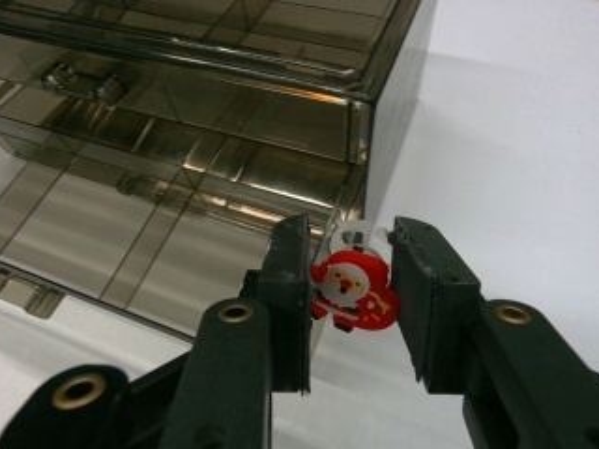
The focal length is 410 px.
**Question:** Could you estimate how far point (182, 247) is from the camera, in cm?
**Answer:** 22.2

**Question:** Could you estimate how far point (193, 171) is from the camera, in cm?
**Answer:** 24.6

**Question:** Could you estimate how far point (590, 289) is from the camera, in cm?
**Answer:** 19.0

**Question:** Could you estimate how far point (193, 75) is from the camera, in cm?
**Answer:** 14.4

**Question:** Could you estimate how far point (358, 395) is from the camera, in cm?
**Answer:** 17.4

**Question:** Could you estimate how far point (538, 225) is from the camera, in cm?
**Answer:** 21.1

